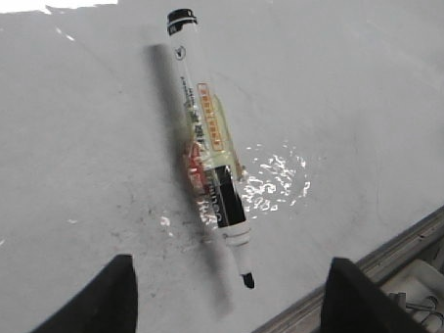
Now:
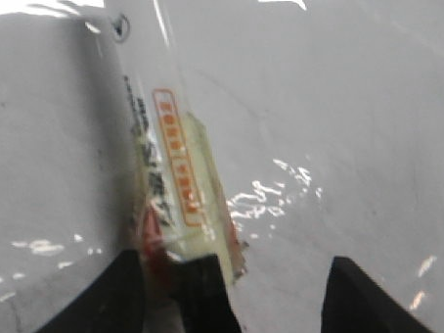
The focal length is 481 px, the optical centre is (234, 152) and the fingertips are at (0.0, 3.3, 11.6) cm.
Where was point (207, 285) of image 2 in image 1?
[224, 179]
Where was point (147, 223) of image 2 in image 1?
[193, 151]
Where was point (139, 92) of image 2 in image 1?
[189, 85]
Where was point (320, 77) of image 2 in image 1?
[291, 73]
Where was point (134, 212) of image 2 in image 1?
[186, 146]
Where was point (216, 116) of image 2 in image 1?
[226, 97]
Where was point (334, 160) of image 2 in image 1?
[299, 124]
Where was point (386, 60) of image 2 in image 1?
[339, 60]
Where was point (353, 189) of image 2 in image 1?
[311, 143]
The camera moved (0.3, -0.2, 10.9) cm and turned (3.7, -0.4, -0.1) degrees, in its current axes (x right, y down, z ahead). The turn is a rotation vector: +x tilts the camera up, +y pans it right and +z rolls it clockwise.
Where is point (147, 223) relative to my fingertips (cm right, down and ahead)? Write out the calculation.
In image 1: (193, 151)
Lens distortion: small
Without the rotation = (193, 151) rotated by (-3.7, 0.4, 0.1) degrees = (196, 182)
Shift in x = 196 - 147 = 49 px
Pixels from centre = 196 - 234 = -38 px
Depth = (focal length * move right - pixels from centre * move ahead) / shift = (481 * 0.3 - (-38) * 10.9) / 49 = (144.3 - (-414.2)) / 49 = 558.5 / 49 = 11.4 cm
Right of the camera = (x - centre x) * depth / focal length = (147 - 234) * 11.4 / 481 = -2.1 cm
Down from the camera = (y - centre y) * depth / focal length = (223 - 152) * 11.4 / 481 = 1.7 cm
Offset = (right, down, depth) - fingertips = (-2.1, 1.7, 11.4) - (0.0, 3.3, 11.6) = (-2.1, -1.6, -0.2) cm
Between the fingers? maybe
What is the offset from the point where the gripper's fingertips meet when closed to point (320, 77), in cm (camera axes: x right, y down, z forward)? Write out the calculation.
In image 1: (291, 73)
Lens distortion: small, but the point shifts too little to triangulate reliably
Estimated depth ~ 20.4 cm
Right of the camera = (x - centre x) * depth / focal length = (320 - 234) * 20.4 / 481 = 3.6 cm
Down from the camera = (y - centre y) * depth / focal length = (77 - 152) * 20.4 / 481 = -3.2 cm
Offset = (right, down, depth) - fingertips = (3.6, -3.2, 20.4) - (0.0, 3.3, 11.6) = (3.6, -6.5, 8.8) cm
Between the fingers? no
